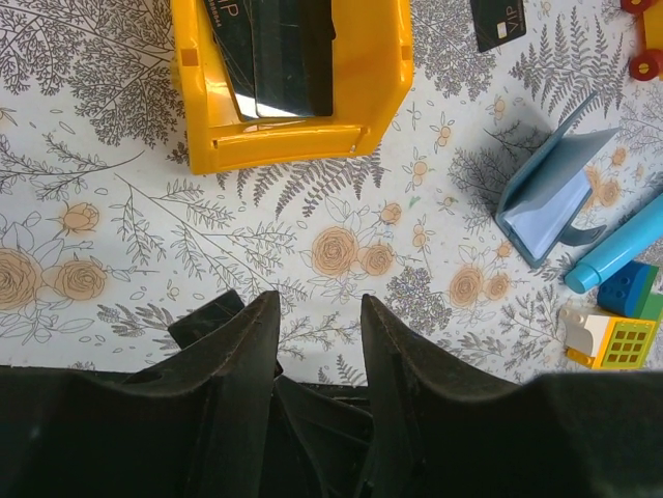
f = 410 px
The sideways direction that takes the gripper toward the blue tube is right.
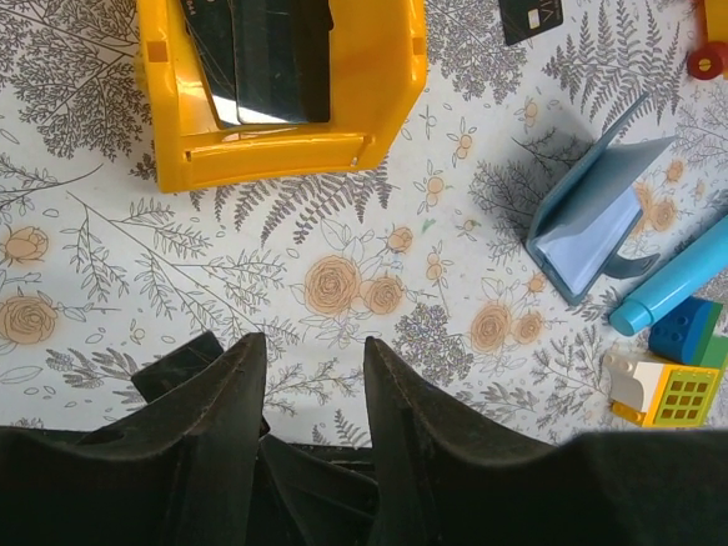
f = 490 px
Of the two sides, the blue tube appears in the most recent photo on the right.
